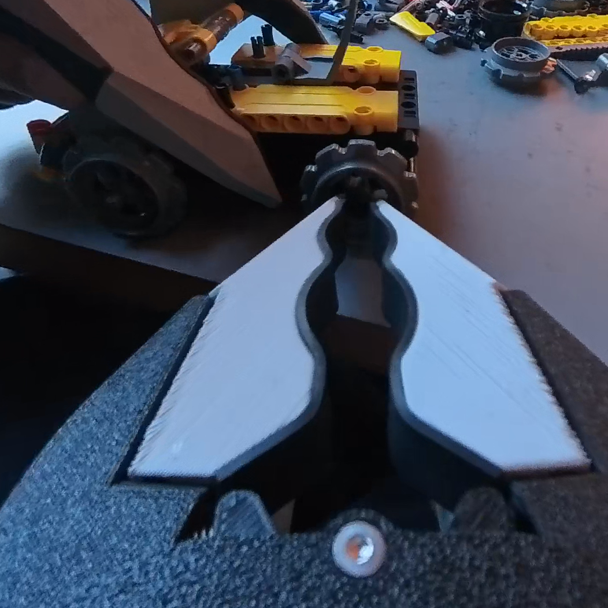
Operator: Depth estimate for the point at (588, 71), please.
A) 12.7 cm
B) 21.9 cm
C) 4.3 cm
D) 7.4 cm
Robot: B) 21.9 cm
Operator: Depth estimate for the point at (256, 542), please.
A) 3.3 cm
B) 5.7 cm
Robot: B) 5.7 cm
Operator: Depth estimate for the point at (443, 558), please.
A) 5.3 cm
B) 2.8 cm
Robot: A) 5.3 cm
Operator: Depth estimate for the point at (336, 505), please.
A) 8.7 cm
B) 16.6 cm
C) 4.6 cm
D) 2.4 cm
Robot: B) 16.6 cm
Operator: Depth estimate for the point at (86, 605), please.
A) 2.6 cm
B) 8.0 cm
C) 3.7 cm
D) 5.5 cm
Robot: D) 5.5 cm
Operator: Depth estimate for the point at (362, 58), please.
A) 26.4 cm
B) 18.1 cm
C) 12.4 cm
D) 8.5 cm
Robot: B) 18.1 cm
